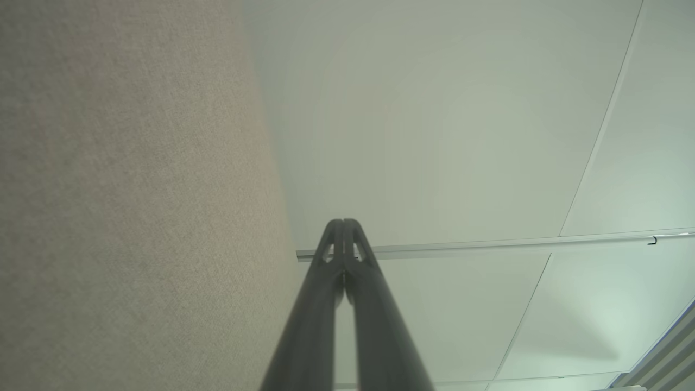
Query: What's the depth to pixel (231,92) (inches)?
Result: Approximately 11.9 inches.
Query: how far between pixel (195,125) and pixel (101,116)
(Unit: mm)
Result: I'd say 86 millimetres.
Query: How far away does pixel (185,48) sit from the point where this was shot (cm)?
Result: Around 22.2 centimetres.
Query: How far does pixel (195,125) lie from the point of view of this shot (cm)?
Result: Somewhere near 23.1 centimetres.
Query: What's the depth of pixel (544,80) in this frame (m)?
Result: Its depth is about 0.577 metres.
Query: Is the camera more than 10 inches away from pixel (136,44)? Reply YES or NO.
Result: NO
